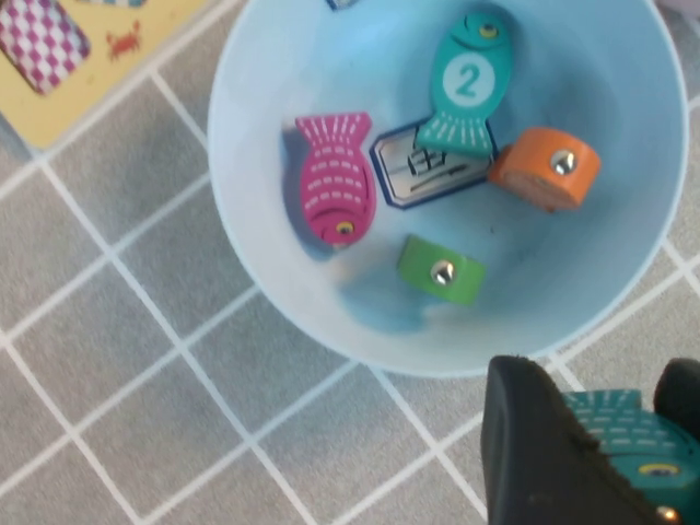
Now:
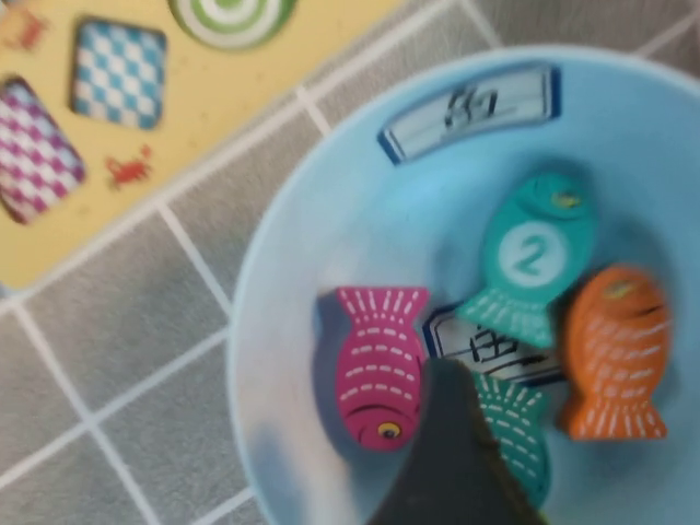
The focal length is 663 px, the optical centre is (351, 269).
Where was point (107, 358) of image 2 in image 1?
[119, 201]
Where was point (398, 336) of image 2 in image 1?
[346, 152]
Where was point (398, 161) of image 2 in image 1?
[336, 7]
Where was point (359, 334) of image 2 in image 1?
[316, 154]
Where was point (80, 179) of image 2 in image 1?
[85, 55]
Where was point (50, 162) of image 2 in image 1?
[61, 44]
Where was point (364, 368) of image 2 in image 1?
[322, 180]
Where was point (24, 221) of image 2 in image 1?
[43, 94]
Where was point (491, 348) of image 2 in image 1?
[425, 163]
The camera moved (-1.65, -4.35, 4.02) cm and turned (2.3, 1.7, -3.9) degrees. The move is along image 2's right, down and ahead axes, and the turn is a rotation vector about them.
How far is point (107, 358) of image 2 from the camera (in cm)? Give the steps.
In image 1: (119, 201)
Lens distortion: small
With the camera's turn undone = (119, 201) rotated by (-2.3, -1.7, 3.9) degrees = (102, 211)
Disparity in y = 211 − 358 = -147 px
Pixels from centre = 211 − 269 = -58 px
Depth = (focal length × move down − pixels from centre × move ahead) / disparity = (663 × (-4.35) − (-58) × 4.02) / (-147) = (-2884.05 − (-233.16)) / (-147) = -2650.89 / (-147) = 18.0 cm
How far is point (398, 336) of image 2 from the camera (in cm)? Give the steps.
In image 1: (346, 152)
Lens distortion: small
With the camera's turn undone = (346, 152) rotated by (-2.3, -1.7, 3.9) degrees = (333, 178)
Disparity in y = 178 − 336 = -158 px
Pixels from centre = 178 − 269 = -91 px
Depth = (focal length × move down − pixels from centre × move ahead) / disparity = (663 × (-4.35) − (-91) × 4.02) / (-158) = (-2884.05 − (-365.82)) / (-158) = -2518.23 / (-158) = 15.9 cm
